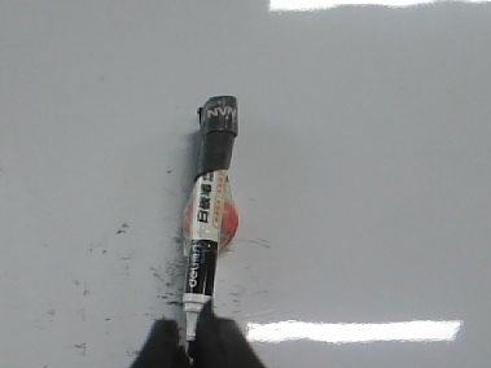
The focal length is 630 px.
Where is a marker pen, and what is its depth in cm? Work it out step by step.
Position in the image: (218, 113)
Edges: (191, 216), (222, 220)
Size in pixels = sqrt((222 - 191)^2 + (220 - 216)^2) = 31 px
Actual size: about 1.5 cm
Distance from the camera = focal length * actual size / size in pixels = 630 * 1.5 / 31 = 30.5 cm
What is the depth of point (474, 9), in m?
0.379
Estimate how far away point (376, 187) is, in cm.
35.6
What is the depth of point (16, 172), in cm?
35.9
